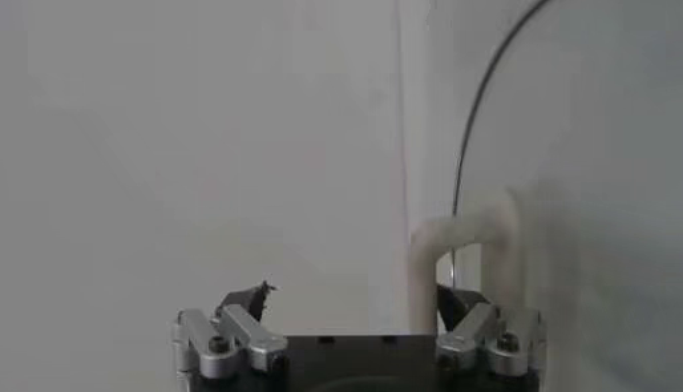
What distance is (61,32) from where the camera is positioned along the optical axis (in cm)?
48.9

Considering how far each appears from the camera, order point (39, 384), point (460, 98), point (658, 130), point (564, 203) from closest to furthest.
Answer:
1. point (658, 130)
2. point (564, 203)
3. point (460, 98)
4. point (39, 384)

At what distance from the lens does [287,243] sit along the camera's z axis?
523mm

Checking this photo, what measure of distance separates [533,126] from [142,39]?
0.45 m

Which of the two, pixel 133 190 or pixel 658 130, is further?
pixel 133 190

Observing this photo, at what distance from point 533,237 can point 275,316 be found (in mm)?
360

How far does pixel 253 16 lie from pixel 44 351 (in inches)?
18.02

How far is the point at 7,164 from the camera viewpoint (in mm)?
483

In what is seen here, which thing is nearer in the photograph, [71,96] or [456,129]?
[456,129]

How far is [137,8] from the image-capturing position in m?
0.50

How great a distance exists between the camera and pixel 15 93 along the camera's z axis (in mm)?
484

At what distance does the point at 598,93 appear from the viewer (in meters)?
0.18

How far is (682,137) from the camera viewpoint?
139mm

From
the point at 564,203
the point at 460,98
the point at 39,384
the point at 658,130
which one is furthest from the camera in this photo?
the point at 39,384

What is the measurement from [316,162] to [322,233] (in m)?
0.09

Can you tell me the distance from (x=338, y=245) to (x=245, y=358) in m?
0.37

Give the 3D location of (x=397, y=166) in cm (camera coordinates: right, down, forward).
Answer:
(6.8, -3.5, 53.3)

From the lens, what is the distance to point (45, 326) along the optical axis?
1.602ft

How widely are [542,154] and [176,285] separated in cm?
43.0

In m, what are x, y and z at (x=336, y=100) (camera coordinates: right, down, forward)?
(-0.006, -0.115, 0.526)

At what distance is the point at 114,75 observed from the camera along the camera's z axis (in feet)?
1.63

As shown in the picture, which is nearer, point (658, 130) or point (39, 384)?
point (658, 130)

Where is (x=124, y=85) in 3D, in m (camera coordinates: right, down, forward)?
(-0.253, -0.128, 0.498)
